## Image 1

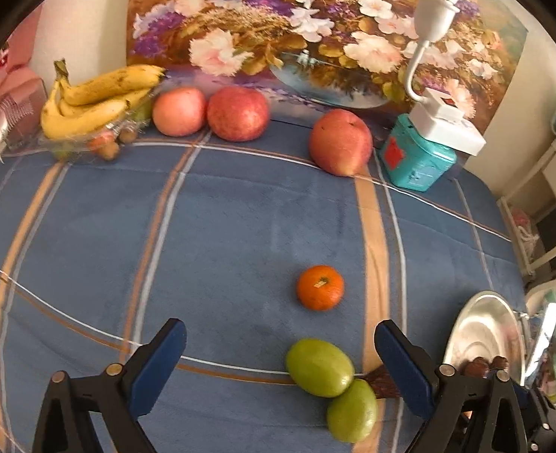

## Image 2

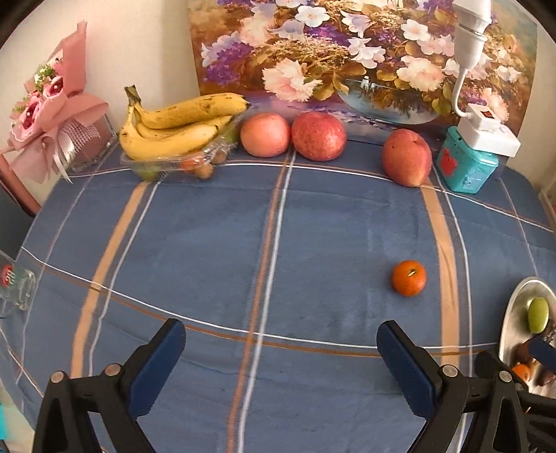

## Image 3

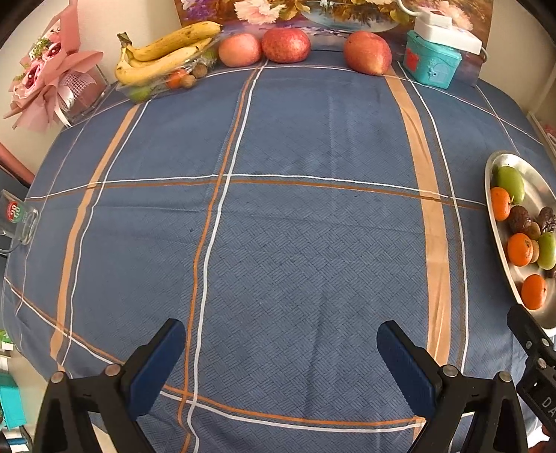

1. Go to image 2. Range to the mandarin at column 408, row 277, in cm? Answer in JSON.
{"answer_cm": 19.6}
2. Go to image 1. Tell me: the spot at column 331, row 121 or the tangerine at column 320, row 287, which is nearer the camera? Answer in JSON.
{"answer": "tangerine at column 320, row 287"}
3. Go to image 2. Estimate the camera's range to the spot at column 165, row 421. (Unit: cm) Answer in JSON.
{"answer_cm": 14.8}
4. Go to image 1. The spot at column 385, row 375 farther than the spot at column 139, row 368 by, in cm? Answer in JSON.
{"answer_cm": 8.4}
